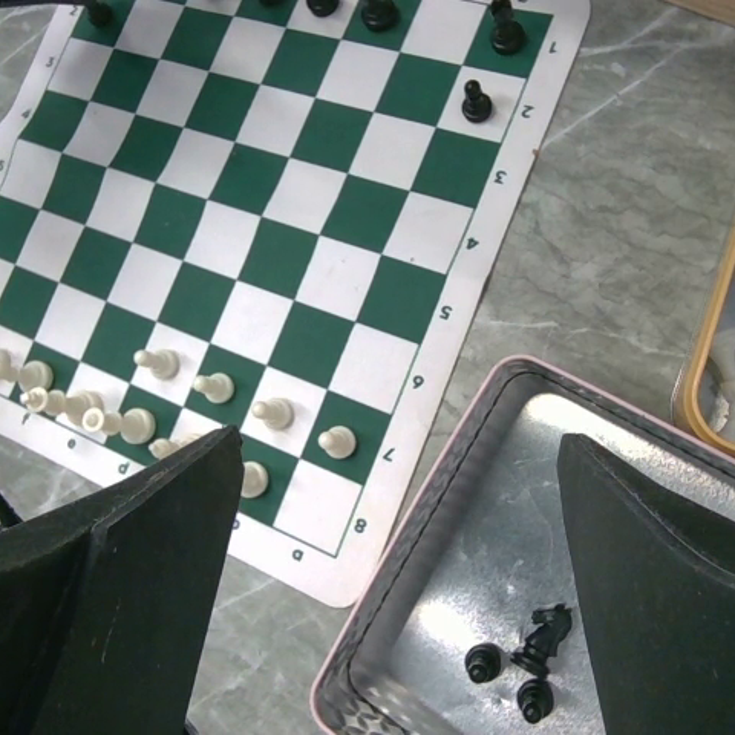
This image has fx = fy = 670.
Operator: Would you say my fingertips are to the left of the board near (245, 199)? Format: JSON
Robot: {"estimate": false}
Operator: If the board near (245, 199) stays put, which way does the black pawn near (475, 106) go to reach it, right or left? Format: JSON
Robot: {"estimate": "left"}
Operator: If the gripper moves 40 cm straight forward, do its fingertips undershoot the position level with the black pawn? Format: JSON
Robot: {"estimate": false}
